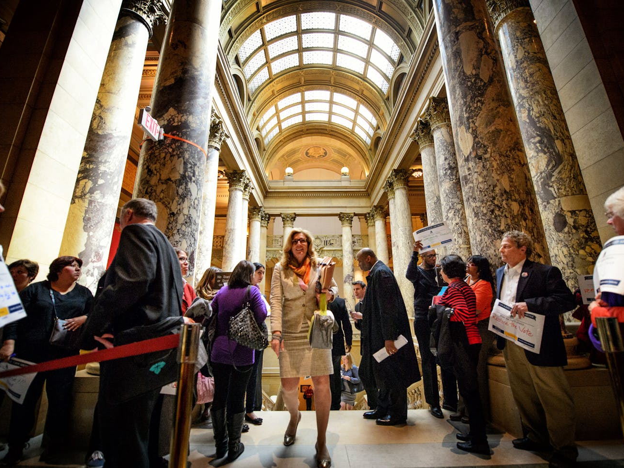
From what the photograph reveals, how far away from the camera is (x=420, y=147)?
32.8ft

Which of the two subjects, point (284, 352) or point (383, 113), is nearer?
point (284, 352)

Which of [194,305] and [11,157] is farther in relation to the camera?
[11,157]

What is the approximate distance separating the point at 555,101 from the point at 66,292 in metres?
6.71

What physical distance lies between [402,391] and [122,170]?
4589mm

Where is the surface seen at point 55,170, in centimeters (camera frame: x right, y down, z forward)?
(-271, -67, 307)

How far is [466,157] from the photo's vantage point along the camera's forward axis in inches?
145

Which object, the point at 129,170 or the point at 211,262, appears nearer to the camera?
the point at 129,170

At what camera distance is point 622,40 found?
3700mm

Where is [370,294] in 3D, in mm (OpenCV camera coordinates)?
(626, 647, 3093)

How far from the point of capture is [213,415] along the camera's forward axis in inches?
92.4

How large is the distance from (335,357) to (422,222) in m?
18.8

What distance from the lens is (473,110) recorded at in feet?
12.2

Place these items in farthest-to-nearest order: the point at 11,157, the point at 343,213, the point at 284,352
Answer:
the point at 343,213 → the point at 11,157 → the point at 284,352

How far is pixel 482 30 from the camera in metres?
4.05

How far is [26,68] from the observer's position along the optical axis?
3.18m

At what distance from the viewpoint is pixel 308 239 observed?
263 centimetres

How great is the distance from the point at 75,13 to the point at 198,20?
5.16 ft

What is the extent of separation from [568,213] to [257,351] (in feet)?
15.2

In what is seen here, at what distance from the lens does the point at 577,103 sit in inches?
151

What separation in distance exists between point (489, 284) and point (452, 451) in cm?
148

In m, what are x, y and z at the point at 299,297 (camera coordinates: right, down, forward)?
(-0.11, 0.54, 2.46)

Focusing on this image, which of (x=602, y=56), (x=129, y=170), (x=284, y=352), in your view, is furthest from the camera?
(x=129, y=170)
